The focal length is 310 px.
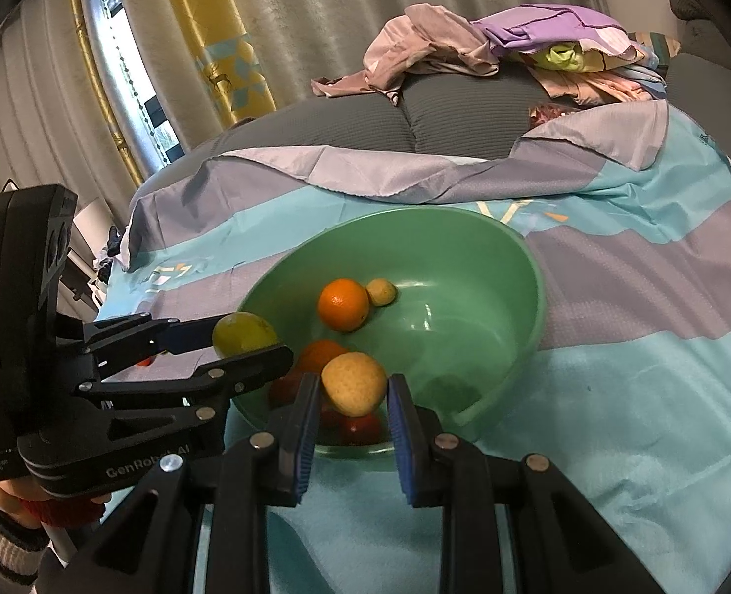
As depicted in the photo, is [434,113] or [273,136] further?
[273,136]

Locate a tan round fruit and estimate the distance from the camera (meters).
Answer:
(353,382), 0.110 meters

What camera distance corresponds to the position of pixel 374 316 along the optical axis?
0.267 meters

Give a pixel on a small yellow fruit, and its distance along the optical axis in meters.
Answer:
(382, 291), 0.264 meters

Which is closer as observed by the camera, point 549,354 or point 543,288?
point 543,288

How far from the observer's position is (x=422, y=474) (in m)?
0.066

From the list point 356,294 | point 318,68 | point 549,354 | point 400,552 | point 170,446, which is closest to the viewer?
point 170,446

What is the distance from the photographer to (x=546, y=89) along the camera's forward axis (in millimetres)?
379

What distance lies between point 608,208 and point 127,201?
1598mm

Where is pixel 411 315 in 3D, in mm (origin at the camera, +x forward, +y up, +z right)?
(257, -15, 39)

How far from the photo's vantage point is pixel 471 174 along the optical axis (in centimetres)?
36.8

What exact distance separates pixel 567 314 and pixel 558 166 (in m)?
0.267

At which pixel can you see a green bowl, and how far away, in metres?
[513, 260], 0.178 metres

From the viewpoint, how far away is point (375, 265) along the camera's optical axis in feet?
0.892

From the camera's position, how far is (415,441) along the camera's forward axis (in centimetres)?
7.6

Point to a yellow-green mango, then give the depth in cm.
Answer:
(242,332), 15.2 cm

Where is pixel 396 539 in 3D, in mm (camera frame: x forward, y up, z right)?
(127, -132, 18)

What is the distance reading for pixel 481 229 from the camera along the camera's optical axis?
20.5 cm

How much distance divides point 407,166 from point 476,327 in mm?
306

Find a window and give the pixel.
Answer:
(134, 65)

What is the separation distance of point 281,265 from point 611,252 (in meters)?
0.333

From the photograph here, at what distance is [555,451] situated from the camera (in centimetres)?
14.0
